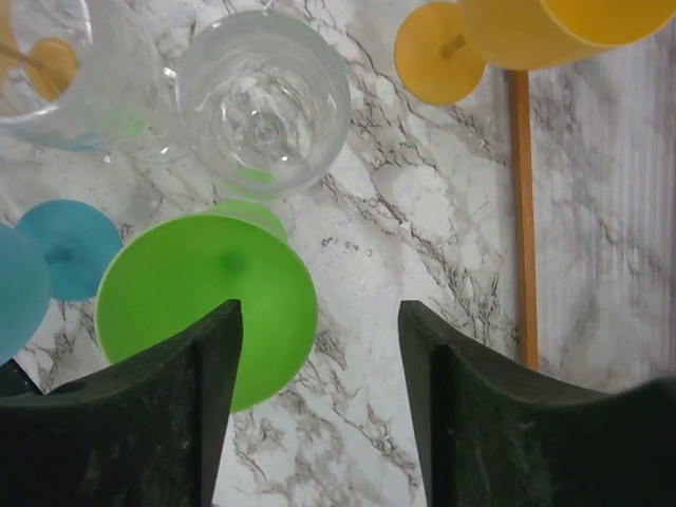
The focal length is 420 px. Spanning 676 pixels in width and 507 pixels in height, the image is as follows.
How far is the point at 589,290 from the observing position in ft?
1.242

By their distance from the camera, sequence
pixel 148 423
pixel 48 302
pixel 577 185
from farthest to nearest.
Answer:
1. pixel 577 185
2. pixel 48 302
3. pixel 148 423

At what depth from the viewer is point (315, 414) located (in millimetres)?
356

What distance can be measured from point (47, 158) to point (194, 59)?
0.221 m

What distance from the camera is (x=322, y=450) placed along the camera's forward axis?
36.4 cm

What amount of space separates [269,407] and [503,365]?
297 millimetres

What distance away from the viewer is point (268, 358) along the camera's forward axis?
7.01 inches

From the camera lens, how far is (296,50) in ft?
0.474

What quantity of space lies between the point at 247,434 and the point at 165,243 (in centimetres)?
24.8

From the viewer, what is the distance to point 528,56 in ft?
0.639

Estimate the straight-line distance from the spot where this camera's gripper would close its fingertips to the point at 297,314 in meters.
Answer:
0.029

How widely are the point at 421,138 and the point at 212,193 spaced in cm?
16.7

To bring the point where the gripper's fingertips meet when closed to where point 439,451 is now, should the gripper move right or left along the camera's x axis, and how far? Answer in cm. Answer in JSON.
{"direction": "right", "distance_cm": 2.9}

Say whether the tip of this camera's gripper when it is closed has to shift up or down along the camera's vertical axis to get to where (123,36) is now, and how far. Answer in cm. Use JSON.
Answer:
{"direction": "up", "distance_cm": 9.8}

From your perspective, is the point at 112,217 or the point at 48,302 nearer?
the point at 48,302

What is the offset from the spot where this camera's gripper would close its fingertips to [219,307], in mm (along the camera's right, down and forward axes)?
(-32, -1, -15)

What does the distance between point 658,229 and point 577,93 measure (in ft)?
0.495

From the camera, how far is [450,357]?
3.58 inches

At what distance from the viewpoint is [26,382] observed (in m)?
0.313

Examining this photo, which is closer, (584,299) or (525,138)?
(525,138)

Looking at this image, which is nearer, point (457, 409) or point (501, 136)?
point (457, 409)

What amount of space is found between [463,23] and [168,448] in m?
0.237

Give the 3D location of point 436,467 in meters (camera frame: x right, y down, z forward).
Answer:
(0.022, 0.049, 0.095)

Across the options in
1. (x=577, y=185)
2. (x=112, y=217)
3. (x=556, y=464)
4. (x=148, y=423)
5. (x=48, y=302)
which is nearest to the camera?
(x=556, y=464)

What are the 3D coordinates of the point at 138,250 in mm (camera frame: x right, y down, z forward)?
(-74, -2, 153)

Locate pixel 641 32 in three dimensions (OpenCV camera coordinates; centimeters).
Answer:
(12.8, -9.4, 17.4)

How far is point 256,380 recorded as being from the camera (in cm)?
17.5
